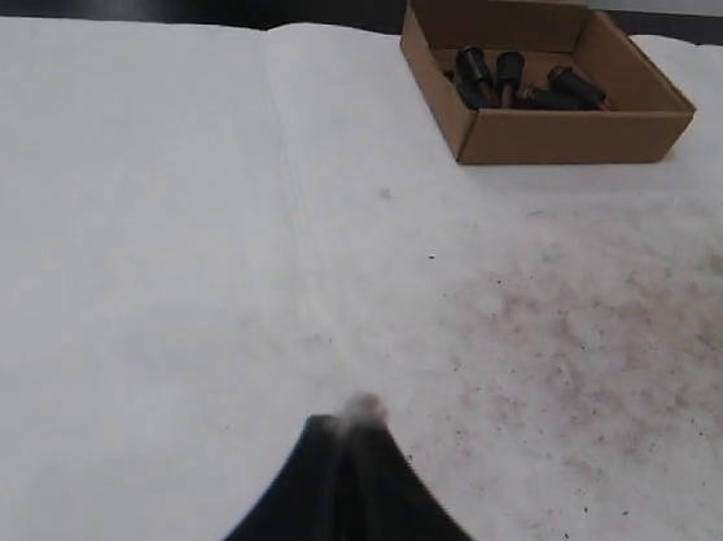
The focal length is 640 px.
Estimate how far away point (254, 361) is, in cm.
28.6
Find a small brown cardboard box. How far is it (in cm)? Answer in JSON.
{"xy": [555, 33], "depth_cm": 51.8}
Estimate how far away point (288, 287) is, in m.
0.318
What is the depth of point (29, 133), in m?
0.367
